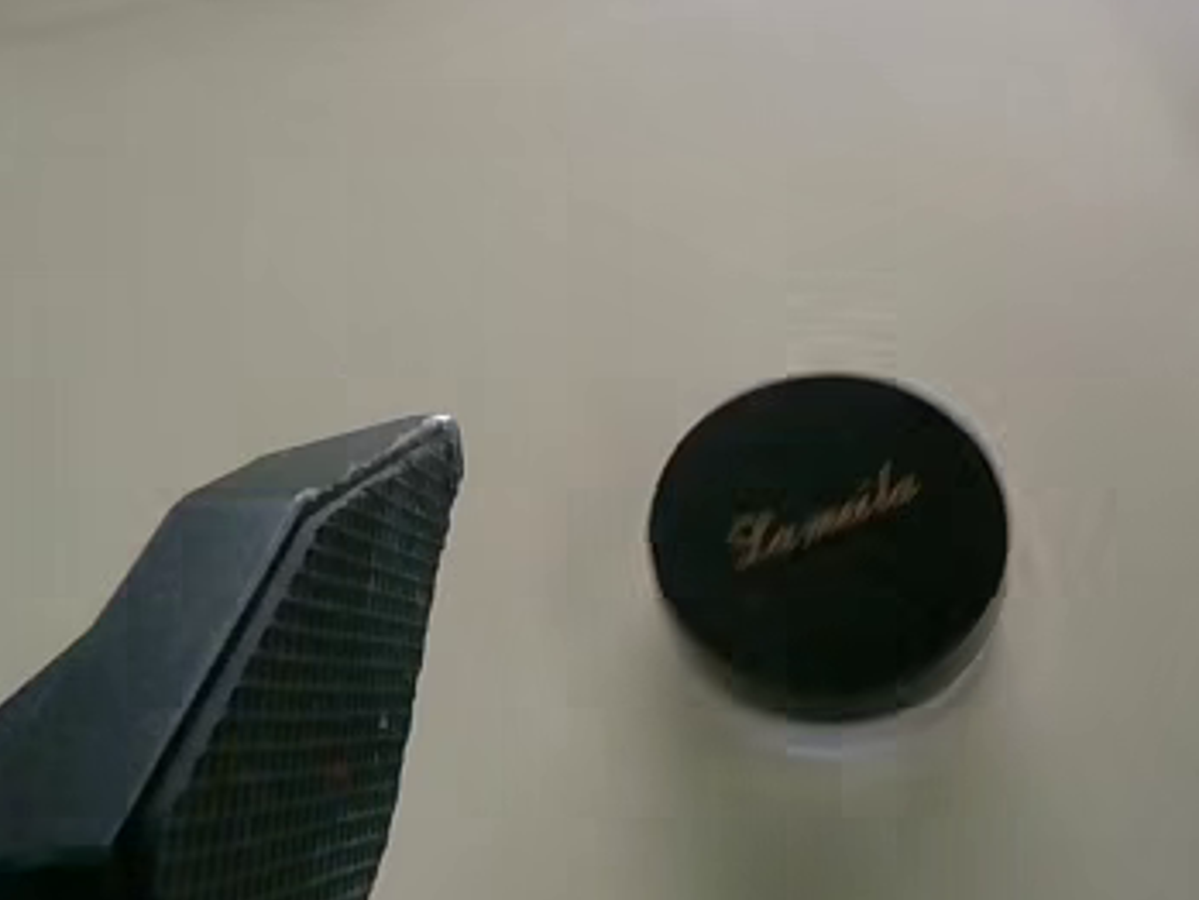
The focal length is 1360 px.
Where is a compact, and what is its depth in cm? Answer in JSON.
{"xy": [829, 520], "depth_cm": 19.1}
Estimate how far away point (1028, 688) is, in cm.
20.0
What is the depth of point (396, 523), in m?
0.087
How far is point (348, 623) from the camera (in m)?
0.077
